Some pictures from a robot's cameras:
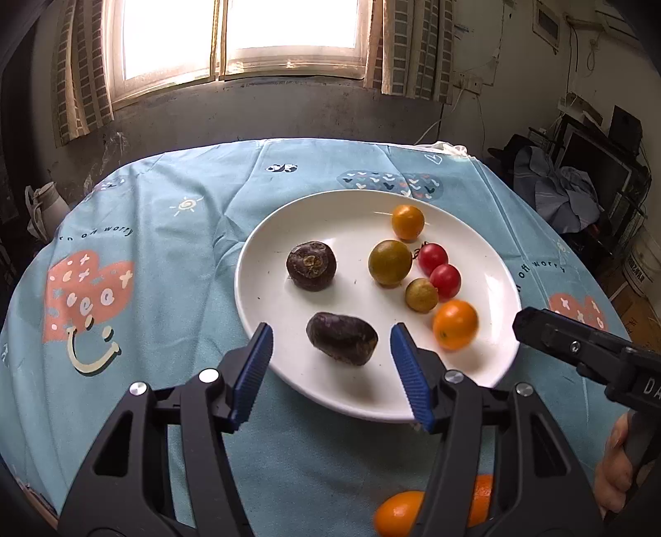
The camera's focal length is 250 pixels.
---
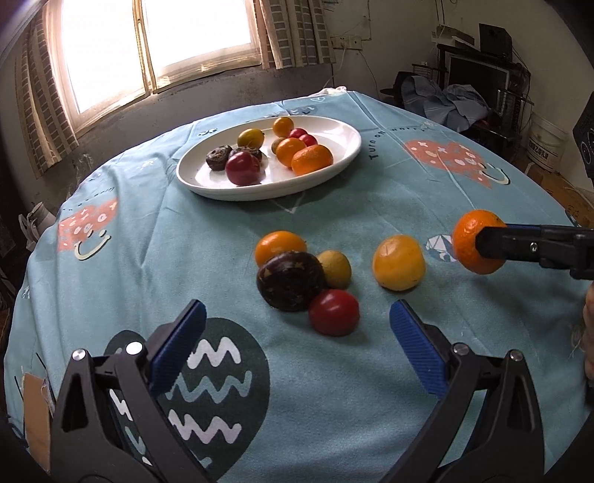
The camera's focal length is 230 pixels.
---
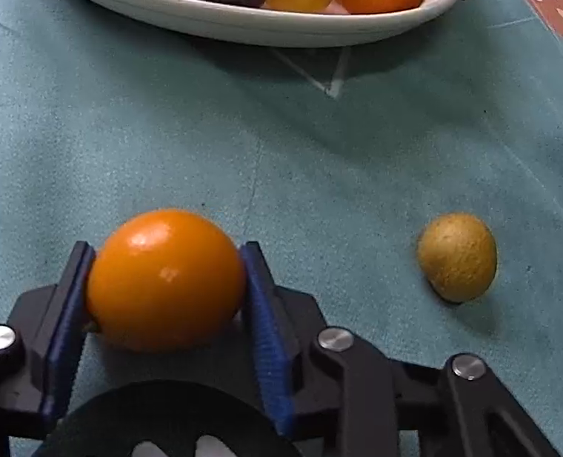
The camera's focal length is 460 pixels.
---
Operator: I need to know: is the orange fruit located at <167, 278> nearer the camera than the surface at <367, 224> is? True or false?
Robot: true
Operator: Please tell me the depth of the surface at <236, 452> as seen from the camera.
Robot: approx. 10.7 centimetres
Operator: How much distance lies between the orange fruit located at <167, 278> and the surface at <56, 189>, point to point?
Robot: approx. 6.0 centimetres
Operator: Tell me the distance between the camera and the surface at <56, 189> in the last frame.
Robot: approx. 12.9 centimetres
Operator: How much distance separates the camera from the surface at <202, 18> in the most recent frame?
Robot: approx. 14.1 centimetres
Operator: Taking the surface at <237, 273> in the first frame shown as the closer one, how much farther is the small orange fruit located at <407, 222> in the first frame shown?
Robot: approx. 7.5 centimetres
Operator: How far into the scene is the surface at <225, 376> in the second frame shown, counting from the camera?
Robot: approx. 11.6 centimetres
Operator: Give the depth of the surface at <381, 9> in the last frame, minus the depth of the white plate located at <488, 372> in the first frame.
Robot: 3.0 centimetres
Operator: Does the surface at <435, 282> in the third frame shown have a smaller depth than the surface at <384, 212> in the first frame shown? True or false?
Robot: true
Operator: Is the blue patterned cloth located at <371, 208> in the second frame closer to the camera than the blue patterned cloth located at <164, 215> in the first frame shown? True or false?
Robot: true
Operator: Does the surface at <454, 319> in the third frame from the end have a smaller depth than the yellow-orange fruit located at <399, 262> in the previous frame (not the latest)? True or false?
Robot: false
